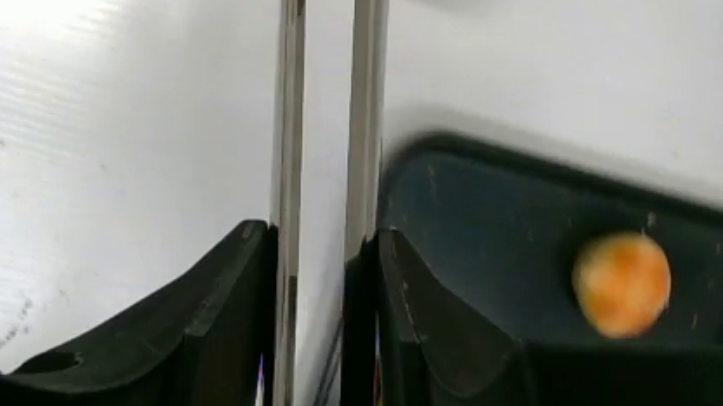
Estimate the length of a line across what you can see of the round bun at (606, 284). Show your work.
Real size ≈ 6.3 cm
Edge pixels: (572, 284), (669, 284)
Size in the image = 669 - 572 = 97 px
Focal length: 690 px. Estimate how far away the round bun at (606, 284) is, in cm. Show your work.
Depth = focal length * real size / size in the image = 690 * 6.3 / 97 = 44.8 cm
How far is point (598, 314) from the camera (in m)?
0.438
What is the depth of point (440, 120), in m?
0.409
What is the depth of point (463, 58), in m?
0.405
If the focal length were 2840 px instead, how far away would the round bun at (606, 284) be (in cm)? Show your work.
Depth = focal length * real size / size in the image = 2840 * 6.3 / 97 = 184.5 cm
